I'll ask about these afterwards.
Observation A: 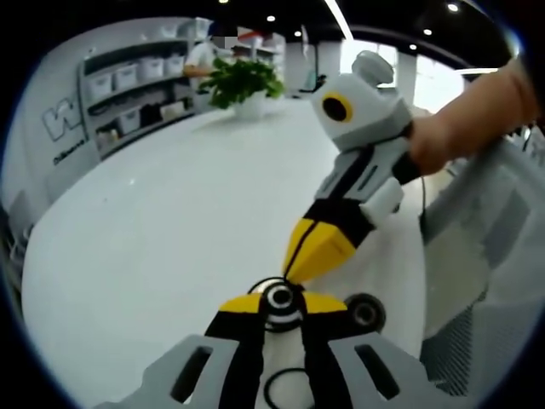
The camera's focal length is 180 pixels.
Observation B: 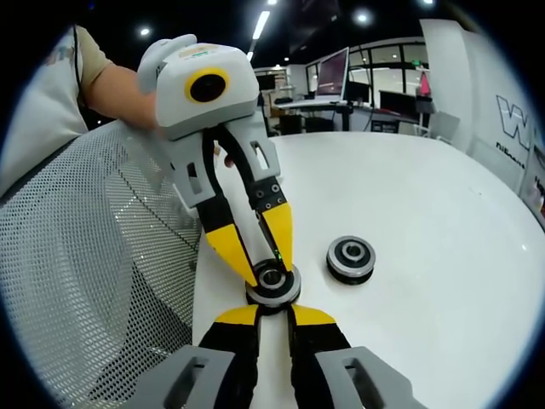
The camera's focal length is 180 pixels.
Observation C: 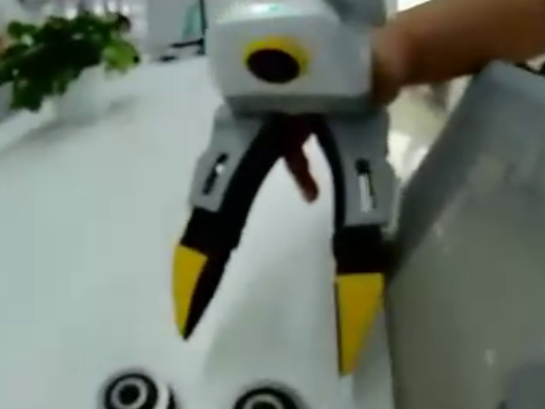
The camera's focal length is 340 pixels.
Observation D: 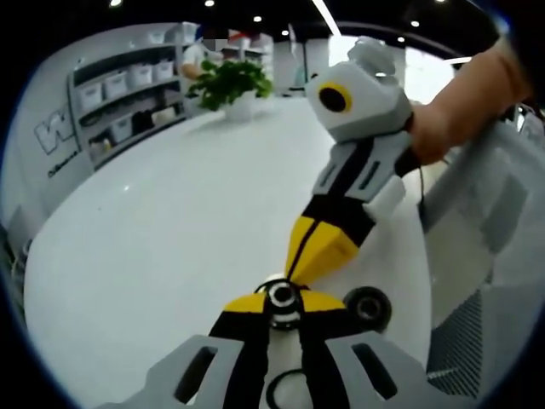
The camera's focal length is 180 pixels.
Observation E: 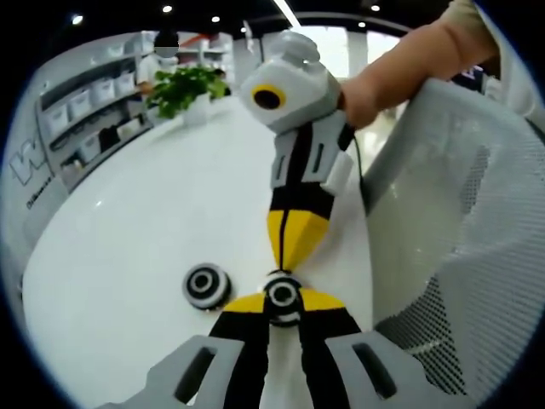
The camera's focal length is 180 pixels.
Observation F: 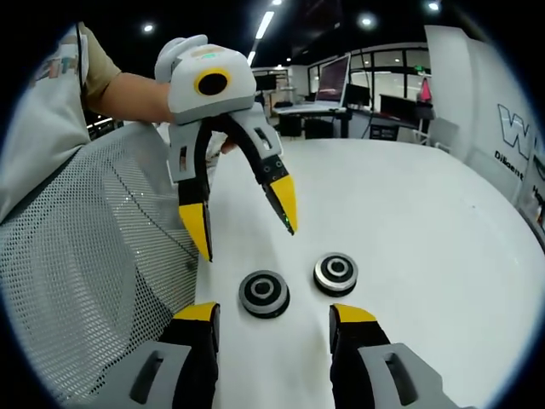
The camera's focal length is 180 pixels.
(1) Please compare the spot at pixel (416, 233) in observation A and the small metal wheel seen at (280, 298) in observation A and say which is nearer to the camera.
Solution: the small metal wheel seen at (280, 298) in observation A
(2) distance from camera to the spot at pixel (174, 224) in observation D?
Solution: 21.7 cm
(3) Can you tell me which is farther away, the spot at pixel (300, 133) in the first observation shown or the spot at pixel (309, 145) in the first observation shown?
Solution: the spot at pixel (300, 133) in the first observation shown
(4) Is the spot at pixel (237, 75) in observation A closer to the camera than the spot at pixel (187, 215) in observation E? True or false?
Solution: false
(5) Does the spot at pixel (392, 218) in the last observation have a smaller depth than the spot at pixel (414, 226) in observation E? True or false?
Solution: false
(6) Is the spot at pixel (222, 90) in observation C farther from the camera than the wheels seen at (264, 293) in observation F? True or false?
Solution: true
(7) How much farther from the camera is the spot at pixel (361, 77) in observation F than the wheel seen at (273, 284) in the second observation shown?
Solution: 268.3 cm
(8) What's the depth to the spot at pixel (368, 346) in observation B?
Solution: 9.0 cm
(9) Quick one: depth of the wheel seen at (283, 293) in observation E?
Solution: 12.5 cm
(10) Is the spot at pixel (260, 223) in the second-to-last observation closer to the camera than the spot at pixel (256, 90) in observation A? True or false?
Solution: true
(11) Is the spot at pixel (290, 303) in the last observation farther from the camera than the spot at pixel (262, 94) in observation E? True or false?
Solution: true
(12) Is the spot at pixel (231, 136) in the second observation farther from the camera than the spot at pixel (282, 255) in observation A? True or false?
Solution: false
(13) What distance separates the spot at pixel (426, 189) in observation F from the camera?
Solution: 30.2 cm
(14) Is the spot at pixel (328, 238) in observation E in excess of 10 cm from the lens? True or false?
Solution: true
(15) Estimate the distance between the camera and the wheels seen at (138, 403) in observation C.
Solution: 13.8 cm
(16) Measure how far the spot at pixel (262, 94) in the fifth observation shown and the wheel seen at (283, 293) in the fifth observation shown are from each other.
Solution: 15.5 cm
